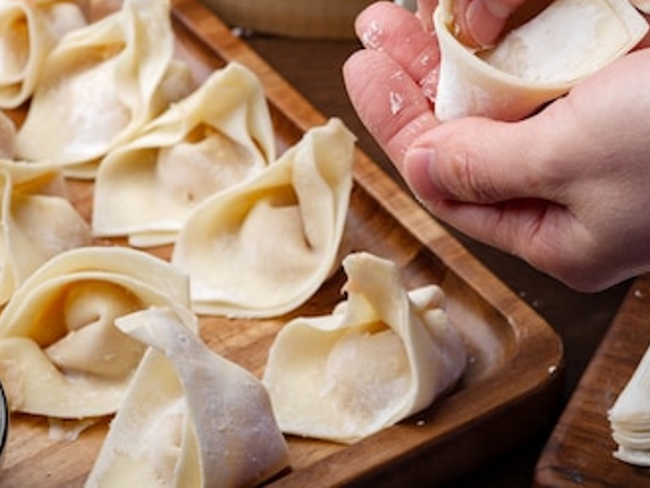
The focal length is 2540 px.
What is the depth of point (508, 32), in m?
0.62
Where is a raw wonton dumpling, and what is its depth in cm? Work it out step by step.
Pixel: (532, 44)
Edges: (439, 78), (635, 8)
Size in the image = √((635 - 439)² + (78 - 8)²) = 208 px
True size ≈ 4.9 cm
Distance from the camera = focal length × true size / size in the image = 2540 × 4.9 / 208 = 59.8 cm
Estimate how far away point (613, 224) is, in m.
0.55
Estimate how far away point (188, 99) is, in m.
0.71
